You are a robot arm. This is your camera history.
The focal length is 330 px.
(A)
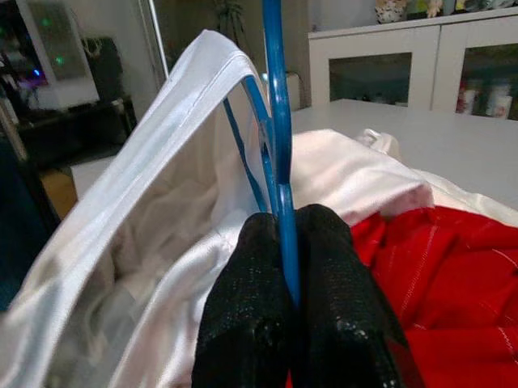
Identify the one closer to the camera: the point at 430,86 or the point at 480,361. Comparing how far the point at 430,86 and the point at 480,361 are from the camera, the nearer is the point at 480,361.
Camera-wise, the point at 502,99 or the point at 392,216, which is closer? The nearer to the camera, of the point at 502,99 and the point at 392,216, is the point at 392,216.
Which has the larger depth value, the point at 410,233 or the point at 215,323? Of the point at 410,233 and the point at 215,323, the more remote from the camera is the point at 410,233.
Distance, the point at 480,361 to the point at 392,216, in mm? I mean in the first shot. Going straight from the point at 480,361 to the point at 392,216 covers 111 millimetres.
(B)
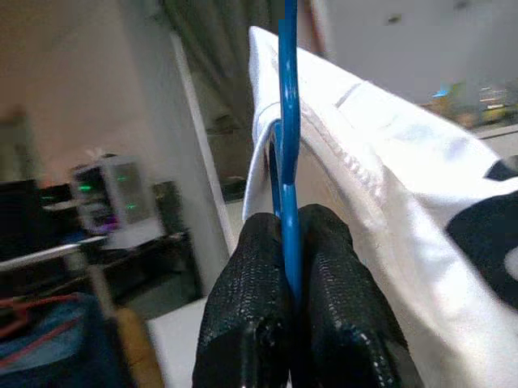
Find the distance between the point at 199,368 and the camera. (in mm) The picture puts the point at 199,368 at a depth of 58 millimetres.
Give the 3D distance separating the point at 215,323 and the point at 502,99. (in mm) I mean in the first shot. A string stretched from the point at 215,323 to the point at 502,99 would measure 1102 millimetres.
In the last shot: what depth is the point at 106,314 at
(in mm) The camera sees the point at 106,314 at a depth of 835 millimetres.
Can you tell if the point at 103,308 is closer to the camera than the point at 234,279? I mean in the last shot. no
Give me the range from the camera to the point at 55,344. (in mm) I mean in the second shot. Measured from the camera, the point at 55,344 is 812 millimetres away.
